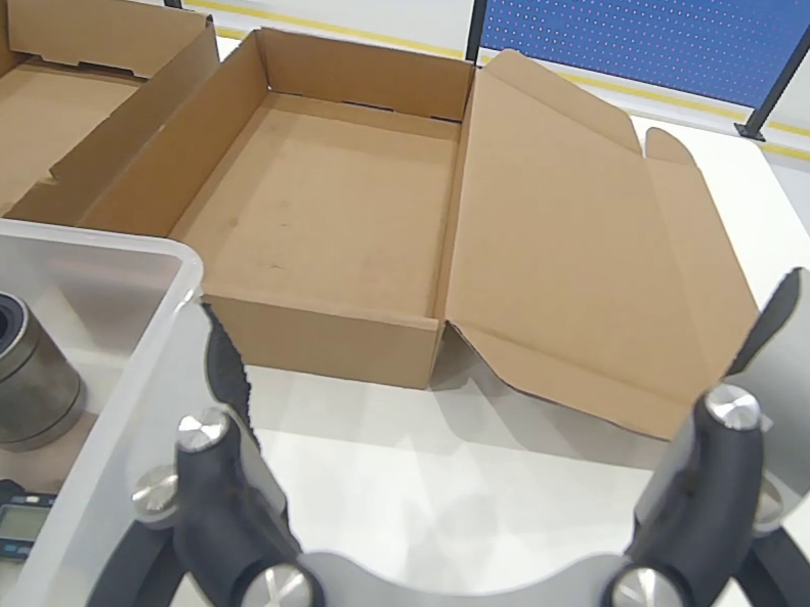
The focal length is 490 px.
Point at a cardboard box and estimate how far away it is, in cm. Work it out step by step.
Pixel: (361, 201)
Edge pixels: (128, 161), (742, 272)
Size in the image = √((742 − 128)² + (272 − 161)²) = 624 px
Actual size ≈ 48.4 cm
Distance from the camera = focal length × actual size ÷ size in the image = 490 × 48.4 ÷ 624 = 38.0 cm
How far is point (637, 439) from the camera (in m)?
0.310
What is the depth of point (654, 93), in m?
2.422
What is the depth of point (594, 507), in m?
0.278
